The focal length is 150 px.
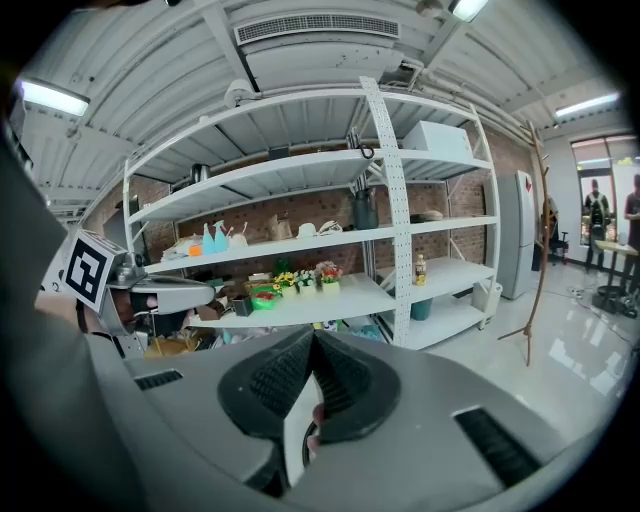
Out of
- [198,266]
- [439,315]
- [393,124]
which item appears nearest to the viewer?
[393,124]

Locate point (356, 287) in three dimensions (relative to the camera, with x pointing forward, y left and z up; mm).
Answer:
(1086, -302, -232)

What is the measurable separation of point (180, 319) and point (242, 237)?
79.6cm

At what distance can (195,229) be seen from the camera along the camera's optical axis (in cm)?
136.3

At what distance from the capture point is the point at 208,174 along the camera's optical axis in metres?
0.849

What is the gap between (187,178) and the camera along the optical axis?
1199mm

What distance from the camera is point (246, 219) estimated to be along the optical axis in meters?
1.356

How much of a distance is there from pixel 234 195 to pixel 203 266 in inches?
37.01

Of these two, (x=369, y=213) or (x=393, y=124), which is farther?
(x=393, y=124)

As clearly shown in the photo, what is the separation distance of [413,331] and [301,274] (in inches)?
39.70

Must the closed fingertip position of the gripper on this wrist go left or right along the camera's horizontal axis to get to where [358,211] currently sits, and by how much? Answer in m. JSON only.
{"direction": "right", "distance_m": 0.237}

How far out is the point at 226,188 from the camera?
33.01 inches

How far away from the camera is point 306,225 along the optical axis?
0.868 m

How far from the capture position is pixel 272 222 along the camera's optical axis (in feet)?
3.466

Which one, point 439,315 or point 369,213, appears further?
point 439,315

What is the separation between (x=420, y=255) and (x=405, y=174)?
0.715 m

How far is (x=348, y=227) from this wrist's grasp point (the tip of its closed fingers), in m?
0.790

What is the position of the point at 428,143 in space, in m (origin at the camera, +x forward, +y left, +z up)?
(0.687, -0.710, 0.711)

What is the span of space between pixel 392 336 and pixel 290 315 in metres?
0.884

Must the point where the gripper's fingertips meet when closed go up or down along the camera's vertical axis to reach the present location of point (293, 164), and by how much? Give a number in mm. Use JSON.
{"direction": "up", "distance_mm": 497}

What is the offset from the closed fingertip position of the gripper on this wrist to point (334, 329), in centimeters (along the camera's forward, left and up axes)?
(100.0, -15.4, -52.0)

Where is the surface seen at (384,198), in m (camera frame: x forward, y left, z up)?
(1.318, -0.656, 0.552)

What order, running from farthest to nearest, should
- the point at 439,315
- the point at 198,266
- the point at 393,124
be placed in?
1. the point at 198,266
2. the point at 439,315
3. the point at 393,124

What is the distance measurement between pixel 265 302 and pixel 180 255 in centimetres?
88.6

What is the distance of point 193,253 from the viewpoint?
3.037 ft

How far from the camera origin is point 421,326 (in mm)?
1039

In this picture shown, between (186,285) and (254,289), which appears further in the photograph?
(254,289)
